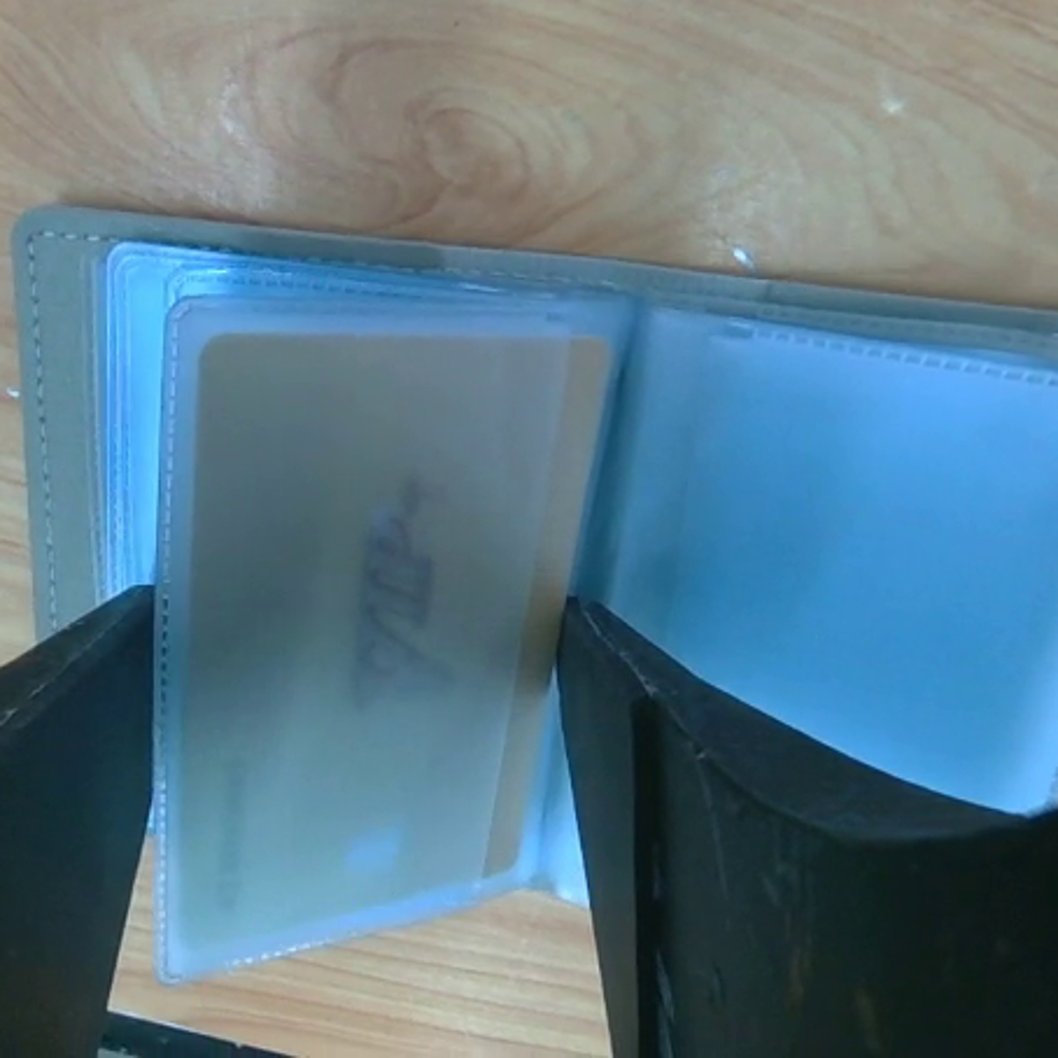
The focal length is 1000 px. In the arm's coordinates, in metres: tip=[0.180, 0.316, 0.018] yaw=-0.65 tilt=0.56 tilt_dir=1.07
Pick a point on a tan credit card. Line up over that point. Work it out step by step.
Tan credit card: at (374, 516)
Spot straight below the gripper: (362, 614)
Error right in the picture ≈ 0.003 m
Error up in the picture ≈ 0.019 m
Picture right, in the arm's axes = (cos(yaw), sin(yaw)) = (cos(-0.65), sin(-0.65)) = (0.796, -0.605)
Picture up, in the arm's axes = (-sin(yaw), cos(yaw)) = (0.605, 0.796)
Move = error right × picture right + error up × picture up = 0.003 × (0.796, -0.605) + 0.019 × (0.605, 0.796) = (0.014, 0.013) m
Goal = tip + move = (0.180, 0.316) + (0.014, 0.013) = (0.194, 0.329) m
Distance to move = √(0.014² + 0.013²) = 0.019 m
Lined up before moving (within 0.02 m)? 0.019 < 0.02, so yes
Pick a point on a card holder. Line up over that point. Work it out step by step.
Card holder: at (842, 476)
Spot straight below the gripper: (362, 614)
Error right in the picture ≈ 0.063 m
Error up in the picture ≈ 0.025 m
Picture right, in the arm's axes = (cos(yaw), sin(yaw)) = (cos(-0.65), sin(-0.65)) = (0.796, -0.605)
Picture up, in the arm's axes = (-sin(yaw), cos(yaw)) = (0.605, 0.796)
Move = error right × picture right + error up × picture up = 0.063 × (0.796, -0.605) + 0.025 × (0.605, 0.796) = (0.065, -0.018) m
Goal = tip + move = (0.180, 0.316) + (0.065, -0.018) = (0.245, 0.298) m
Distance to move = √(0.065² + (-0.018)²) = 0.067 m
Lined up before moving (within 0.02 m)? 0.067 ≥ 0.02, so no
